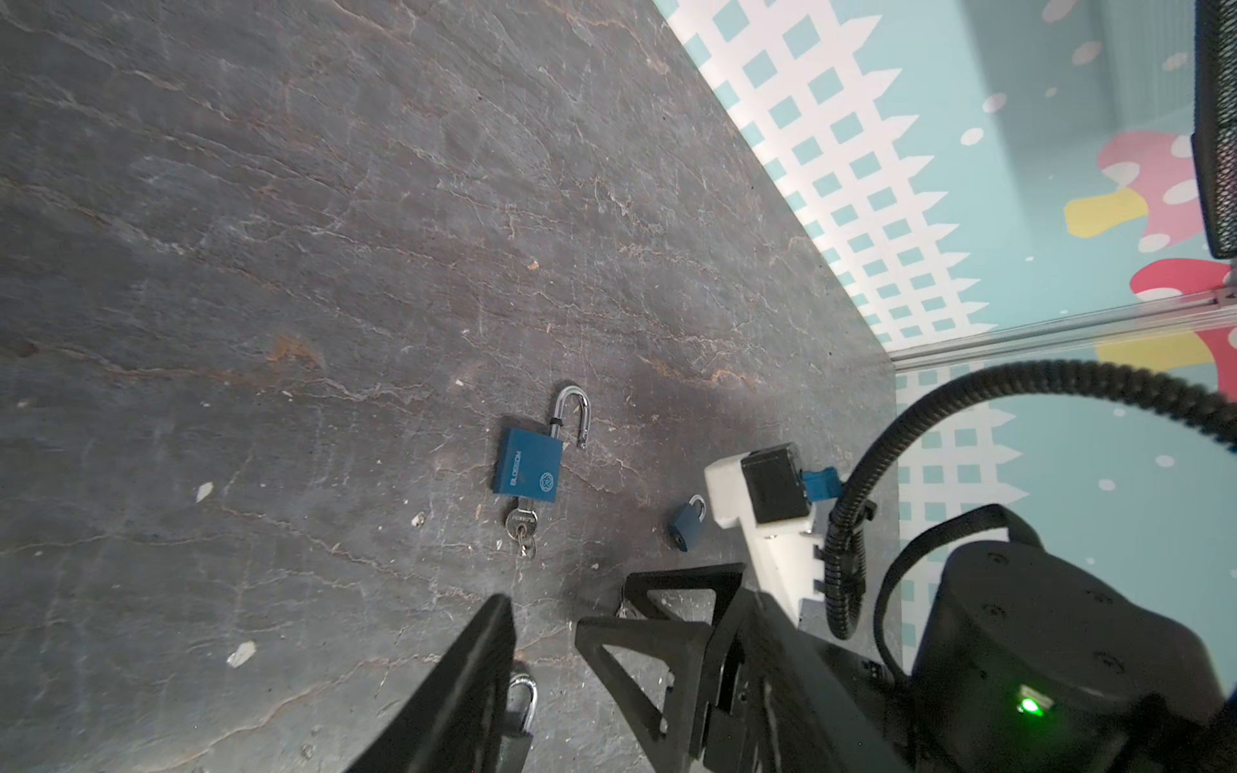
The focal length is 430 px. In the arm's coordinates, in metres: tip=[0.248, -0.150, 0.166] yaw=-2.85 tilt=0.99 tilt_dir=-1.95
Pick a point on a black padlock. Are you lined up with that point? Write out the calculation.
Black padlock: pixel (524, 699)
Where the gripper would land, going straight down: (390, 553)
Offset right in the picture ≈ 0.076 m
Offset up in the picture ≈ -0.077 m
Picture right, in the arm's axes = (cos(yaw), sin(yaw)) = (cos(-2.85), sin(-2.85)) = (-0.958, -0.287)
Picture up, in the arm's axes = (-sin(yaw), cos(yaw)) = (0.287, -0.958)
Move = offset right × picture right + offset up × picture up = 0.076 × (-0.958, -0.287) + (-0.077) × (0.287, -0.958) = (-0.095, 0.052) m
Target = tip + move = (0.248, -0.150) + (-0.095, 0.052) = (0.153, -0.098) m
Distance to move = √((-0.095)² + 0.052²) = 0.108 m
Lined up (within 0.02 m)? 0.108 ≥ 0.02, so no
